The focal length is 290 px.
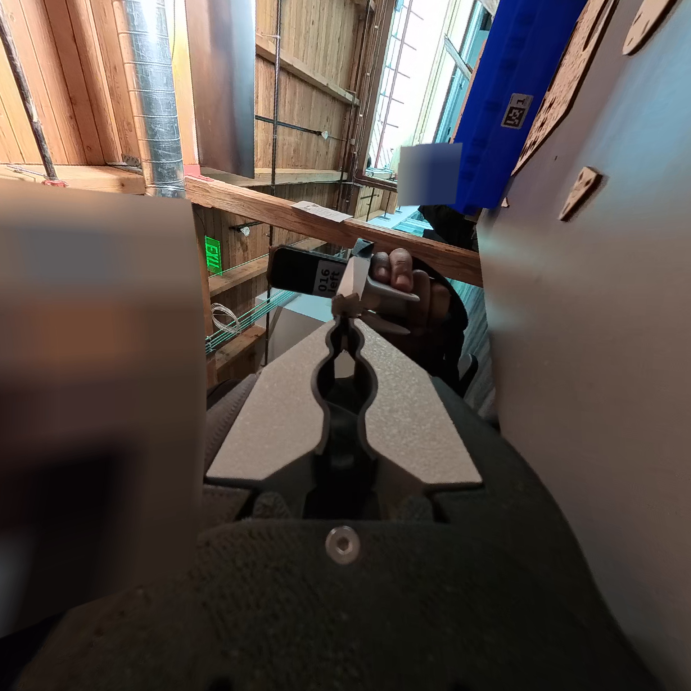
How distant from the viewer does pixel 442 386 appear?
0.091 metres

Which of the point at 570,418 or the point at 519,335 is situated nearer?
the point at 570,418

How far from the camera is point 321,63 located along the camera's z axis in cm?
438.2

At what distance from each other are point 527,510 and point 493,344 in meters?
0.184

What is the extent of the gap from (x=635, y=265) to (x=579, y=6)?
0.534 meters

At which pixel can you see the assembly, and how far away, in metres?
[346,303], 0.176 metres

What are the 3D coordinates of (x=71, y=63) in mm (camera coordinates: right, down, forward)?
(-1761, -1814, 1865)

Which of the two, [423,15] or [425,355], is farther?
[423,15]

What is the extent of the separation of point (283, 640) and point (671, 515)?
78mm

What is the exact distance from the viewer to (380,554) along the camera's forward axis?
49 millimetres

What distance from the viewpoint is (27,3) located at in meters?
1.619

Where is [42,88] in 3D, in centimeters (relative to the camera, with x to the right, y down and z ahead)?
(-186.8, -158.4, 178.6)

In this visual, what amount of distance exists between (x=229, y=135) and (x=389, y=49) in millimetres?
4611

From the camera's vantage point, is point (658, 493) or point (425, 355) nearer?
point (658, 493)

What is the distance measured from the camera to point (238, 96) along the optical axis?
2.141 m

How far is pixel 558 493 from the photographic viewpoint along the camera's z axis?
9.4 cm

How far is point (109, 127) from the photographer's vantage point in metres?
2.148

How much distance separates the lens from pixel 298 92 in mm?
4169
